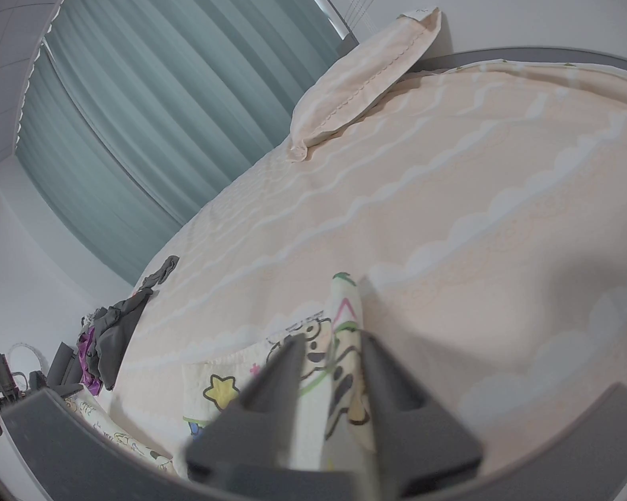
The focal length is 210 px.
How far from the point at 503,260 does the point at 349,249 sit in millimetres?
93

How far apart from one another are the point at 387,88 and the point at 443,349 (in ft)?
1.396

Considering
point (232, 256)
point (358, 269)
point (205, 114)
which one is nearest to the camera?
point (358, 269)

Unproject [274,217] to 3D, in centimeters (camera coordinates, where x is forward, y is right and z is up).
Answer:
(26.7, -5.2, 4.3)

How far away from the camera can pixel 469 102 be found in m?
0.158

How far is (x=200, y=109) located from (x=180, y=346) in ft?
4.596

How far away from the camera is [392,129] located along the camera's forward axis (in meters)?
0.228

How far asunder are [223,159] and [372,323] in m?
1.470

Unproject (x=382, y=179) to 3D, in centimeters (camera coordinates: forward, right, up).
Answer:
(17.3, 6.2, 6.4)

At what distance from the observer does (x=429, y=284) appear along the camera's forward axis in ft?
0.300

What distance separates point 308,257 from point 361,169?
0.379ft

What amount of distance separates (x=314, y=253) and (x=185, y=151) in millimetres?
1523

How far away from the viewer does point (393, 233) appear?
126mm

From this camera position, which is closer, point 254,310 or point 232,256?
point 254,310

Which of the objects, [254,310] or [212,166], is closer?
[254,310]

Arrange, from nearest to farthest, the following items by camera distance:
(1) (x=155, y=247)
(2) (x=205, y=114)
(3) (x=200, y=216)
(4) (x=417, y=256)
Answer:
(4) (x=417, y=256), (3) (x=200, y=216), (2) (x=205, y=114), (1) (x=155, y=247)

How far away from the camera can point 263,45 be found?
2.682 feet

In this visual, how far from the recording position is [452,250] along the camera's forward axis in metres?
0.093

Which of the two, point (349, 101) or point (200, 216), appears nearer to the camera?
point (349, 101)

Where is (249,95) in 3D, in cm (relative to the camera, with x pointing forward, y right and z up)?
(100.4, -39.8, 91.3)

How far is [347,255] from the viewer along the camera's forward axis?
0.460 feet

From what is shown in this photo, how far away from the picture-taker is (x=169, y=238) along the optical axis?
1.664 metres

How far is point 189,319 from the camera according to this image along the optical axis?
0.237 meters
